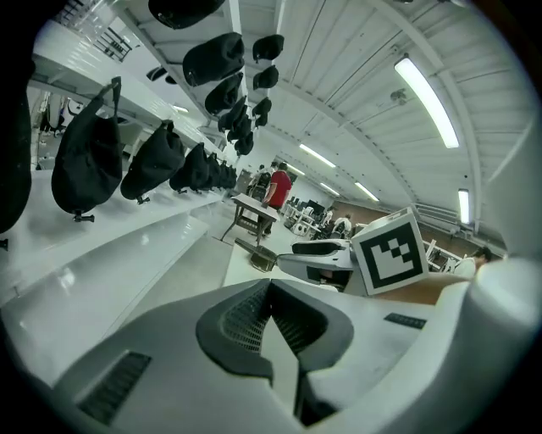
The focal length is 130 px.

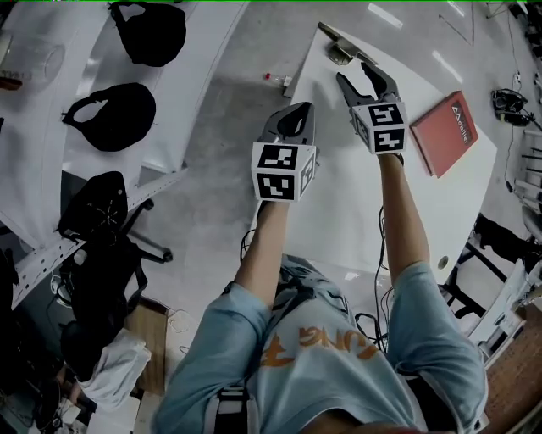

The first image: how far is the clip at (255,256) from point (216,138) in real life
1.28 m
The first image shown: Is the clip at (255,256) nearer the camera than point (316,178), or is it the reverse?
the clip at (255,256)
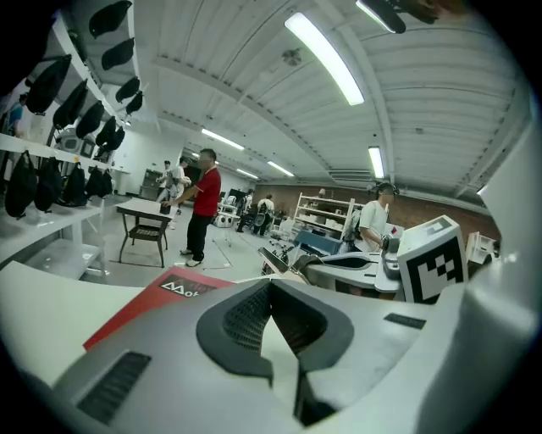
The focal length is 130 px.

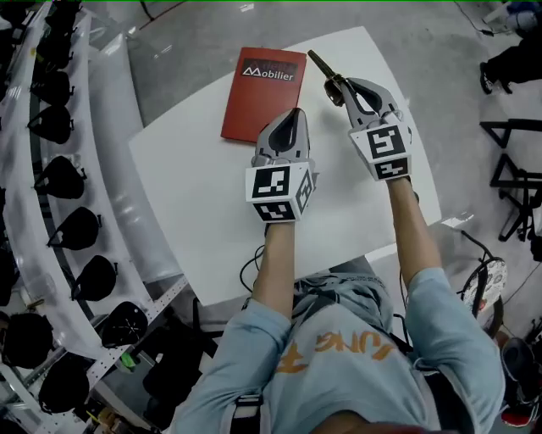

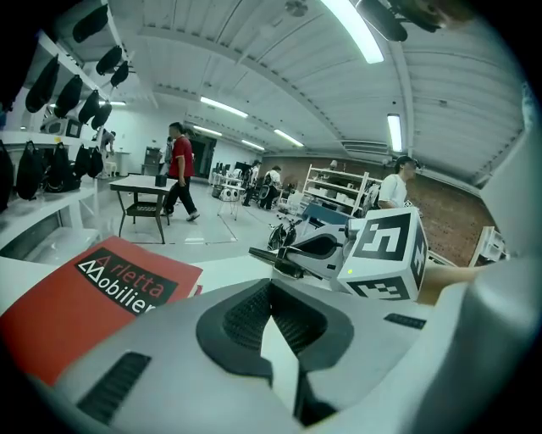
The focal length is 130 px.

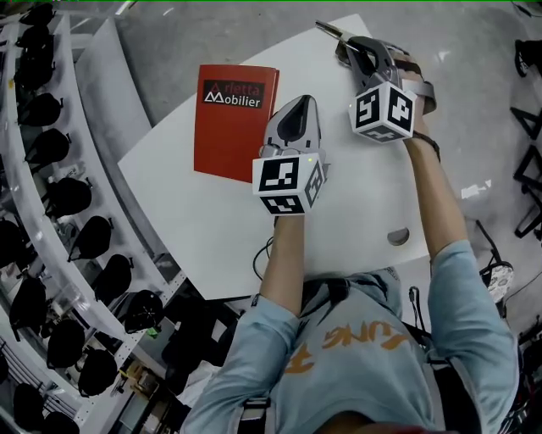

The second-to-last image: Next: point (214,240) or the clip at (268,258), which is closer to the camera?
the clip at (268,258)
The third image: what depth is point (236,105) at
2.12 m
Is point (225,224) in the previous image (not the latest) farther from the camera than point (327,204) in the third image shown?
no
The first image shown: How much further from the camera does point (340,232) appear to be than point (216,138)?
2.79 m
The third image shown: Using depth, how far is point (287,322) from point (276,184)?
5.64 m
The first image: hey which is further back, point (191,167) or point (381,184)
point (381,184)
